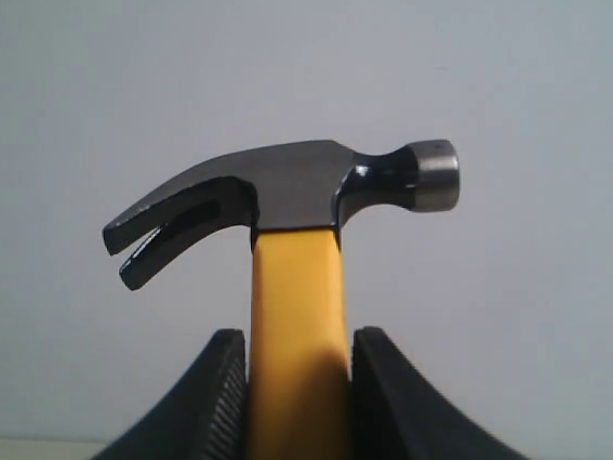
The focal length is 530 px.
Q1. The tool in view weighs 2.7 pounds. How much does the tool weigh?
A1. 2.7 pounds

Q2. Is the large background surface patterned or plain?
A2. Plain, with no pattern

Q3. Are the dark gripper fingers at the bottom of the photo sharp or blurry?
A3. Blurry

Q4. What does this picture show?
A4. A claw hammer with a dark head and a yellow-orange handle is held upright between two dark gripper fingers in front of a plain grey background.

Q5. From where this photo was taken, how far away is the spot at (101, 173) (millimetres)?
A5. about 621 millimeters

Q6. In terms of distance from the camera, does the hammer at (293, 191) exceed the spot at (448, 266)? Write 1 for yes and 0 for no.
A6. 0

